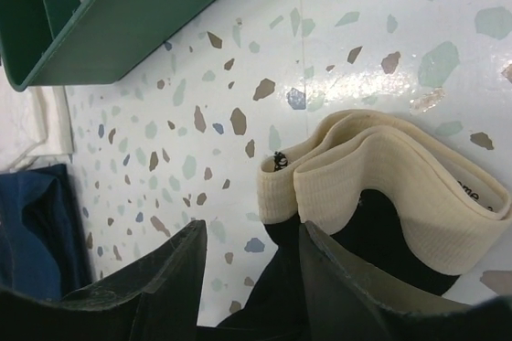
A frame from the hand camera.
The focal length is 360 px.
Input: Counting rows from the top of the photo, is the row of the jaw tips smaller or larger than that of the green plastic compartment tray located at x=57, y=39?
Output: The row number is larger for the jaw tips.
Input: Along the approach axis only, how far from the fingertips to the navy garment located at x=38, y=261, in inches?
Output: Looks like 5.1 inches.
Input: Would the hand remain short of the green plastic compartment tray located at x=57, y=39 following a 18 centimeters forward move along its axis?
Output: no
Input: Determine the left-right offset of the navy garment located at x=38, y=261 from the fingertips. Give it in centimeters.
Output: 26.9 centimeters left, roughly.
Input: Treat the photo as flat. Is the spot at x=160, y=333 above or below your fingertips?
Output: The spot at x=160, y=333 appears below the fingertips in the photo.
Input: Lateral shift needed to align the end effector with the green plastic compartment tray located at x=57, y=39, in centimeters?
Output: About 12.3 centimeters left, I think.
